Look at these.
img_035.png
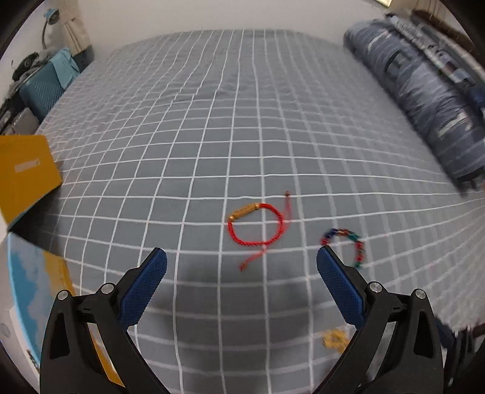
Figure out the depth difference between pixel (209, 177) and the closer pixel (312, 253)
0.055 metres
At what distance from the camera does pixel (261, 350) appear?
0.147 metres
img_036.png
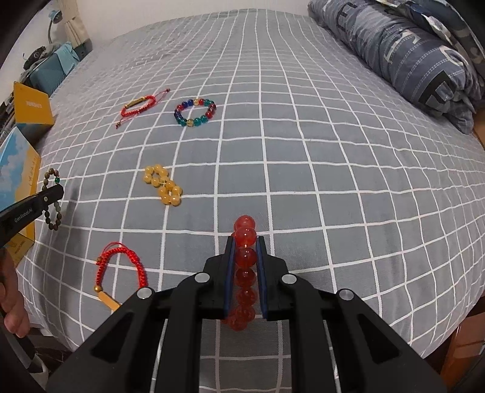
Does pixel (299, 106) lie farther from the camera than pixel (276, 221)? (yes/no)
yes
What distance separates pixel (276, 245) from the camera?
0.154 metres
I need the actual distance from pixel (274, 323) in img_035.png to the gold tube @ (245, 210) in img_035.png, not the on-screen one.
0.137 metres
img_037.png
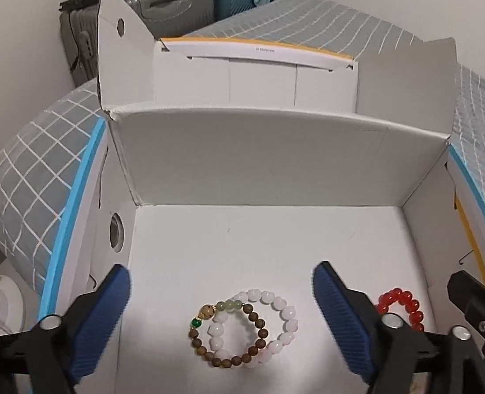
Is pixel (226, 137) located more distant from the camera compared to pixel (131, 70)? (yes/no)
no
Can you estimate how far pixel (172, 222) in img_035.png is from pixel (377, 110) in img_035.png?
0.621 metres
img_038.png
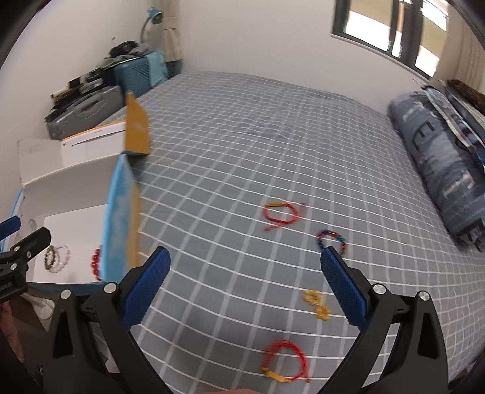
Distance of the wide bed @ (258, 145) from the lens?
0.549 metres
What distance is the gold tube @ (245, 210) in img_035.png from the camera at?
0.228 metres
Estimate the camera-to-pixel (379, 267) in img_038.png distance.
0.285 metres
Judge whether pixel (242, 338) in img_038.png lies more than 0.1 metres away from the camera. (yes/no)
yes
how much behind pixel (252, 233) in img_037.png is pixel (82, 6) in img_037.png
0.207 metres
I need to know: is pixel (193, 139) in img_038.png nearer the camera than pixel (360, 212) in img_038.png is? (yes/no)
no
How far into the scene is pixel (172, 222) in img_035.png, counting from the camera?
0.221 metres
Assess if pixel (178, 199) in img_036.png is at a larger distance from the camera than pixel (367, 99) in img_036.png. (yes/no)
no
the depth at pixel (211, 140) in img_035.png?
0.300 metres
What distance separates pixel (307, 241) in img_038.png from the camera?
0.324 metres
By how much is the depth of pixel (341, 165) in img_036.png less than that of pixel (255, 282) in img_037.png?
0.047 metres
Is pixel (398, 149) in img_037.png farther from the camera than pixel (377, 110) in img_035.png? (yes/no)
no
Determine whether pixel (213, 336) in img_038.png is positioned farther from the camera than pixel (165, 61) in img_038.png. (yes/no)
no
